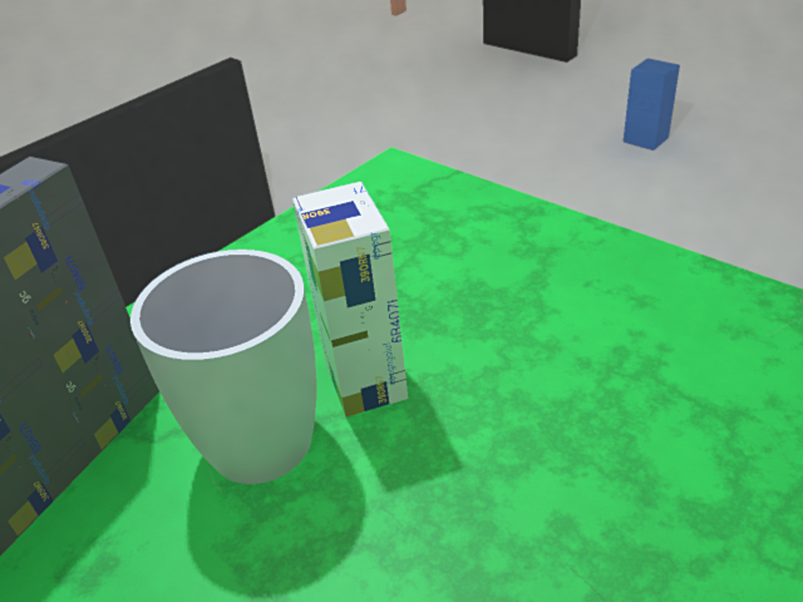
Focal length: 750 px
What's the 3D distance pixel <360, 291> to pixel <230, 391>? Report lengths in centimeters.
8.0

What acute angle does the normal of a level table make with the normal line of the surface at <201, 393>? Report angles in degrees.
88

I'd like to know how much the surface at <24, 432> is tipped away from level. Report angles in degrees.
90

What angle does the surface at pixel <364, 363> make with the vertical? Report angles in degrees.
0

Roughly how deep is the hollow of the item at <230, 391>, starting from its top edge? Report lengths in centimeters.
9.7

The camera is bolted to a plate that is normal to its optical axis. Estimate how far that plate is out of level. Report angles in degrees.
51

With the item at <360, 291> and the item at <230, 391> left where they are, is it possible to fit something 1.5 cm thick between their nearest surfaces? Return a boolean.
false

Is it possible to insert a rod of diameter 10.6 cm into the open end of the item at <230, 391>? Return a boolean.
false

